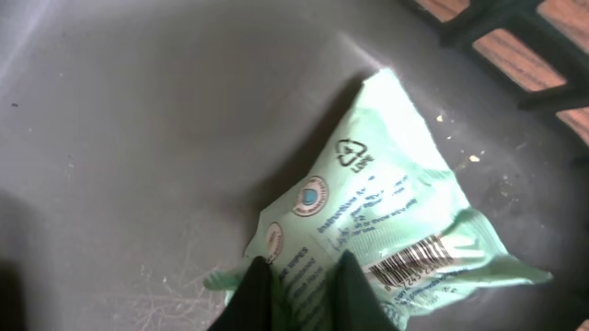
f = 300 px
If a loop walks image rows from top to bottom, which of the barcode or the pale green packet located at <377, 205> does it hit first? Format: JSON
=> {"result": "the pale green packet"}
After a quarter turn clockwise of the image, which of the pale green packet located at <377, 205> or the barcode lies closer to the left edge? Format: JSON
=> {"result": "the barcode"}
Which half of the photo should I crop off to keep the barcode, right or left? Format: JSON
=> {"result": "left"}
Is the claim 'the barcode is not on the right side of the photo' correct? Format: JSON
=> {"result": "no"}
